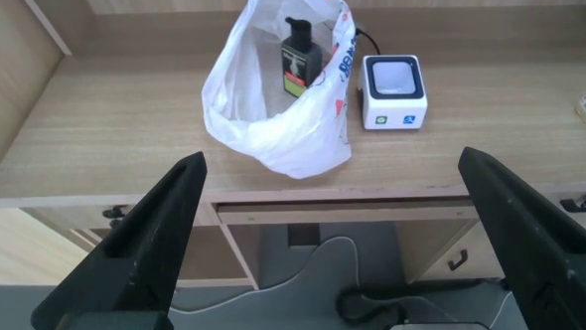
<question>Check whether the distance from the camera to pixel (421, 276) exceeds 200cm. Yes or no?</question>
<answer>no</answer>
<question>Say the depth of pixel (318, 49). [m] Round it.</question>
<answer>0.51m.</answer>
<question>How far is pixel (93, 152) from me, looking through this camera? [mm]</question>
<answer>I'd say 529mm.</answer>
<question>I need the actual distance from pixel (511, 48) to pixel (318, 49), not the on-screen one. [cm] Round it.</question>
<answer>Around 44cm.</answer>
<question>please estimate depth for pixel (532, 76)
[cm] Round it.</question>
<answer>62cm from the camera.</answer>
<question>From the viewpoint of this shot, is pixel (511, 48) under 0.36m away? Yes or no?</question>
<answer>no</answer>
